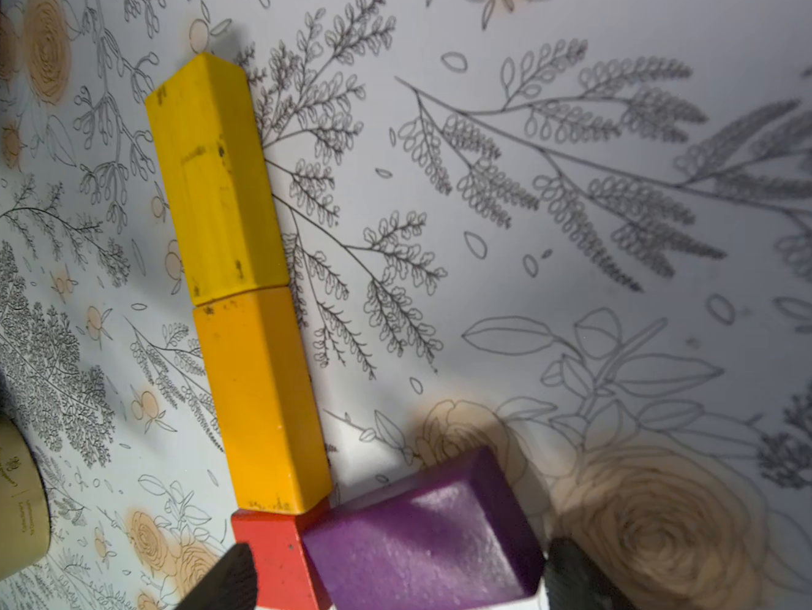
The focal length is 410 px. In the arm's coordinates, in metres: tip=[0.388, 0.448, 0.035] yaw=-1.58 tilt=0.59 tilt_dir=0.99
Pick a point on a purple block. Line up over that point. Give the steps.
Purple block: at (426, 539)
Going straight down, the gripper lands at: (409, 552)
Offset right in the image ≈ 0.004 m
Offset up in the image ≈ 0.005 m
Image right, in the arm's axes = (cos(yaw), sin(yaw)) = (cos(-1.58), sin(-1.58)) = (-0.009, -1.000)
Image up, in the arm's axes = (-sin(yaw), cos(yaw)) = (1.000, -0.009)
Move = offset right × image right + offset up × image up = 0.004 × (-0.009, -1.000) + 0.005 × (1.000, -0.009) = (0.005, -0.004) m
Target = tip + move = (0.388, 0.448) + (0.005, -0.004) = (0.393, 0.444) m
Length of the move = √(0.005² + (-0.004)²) = 0.006 m
Lined up before the move (within 0.02 m)? 0.006 < 0.02, so yes
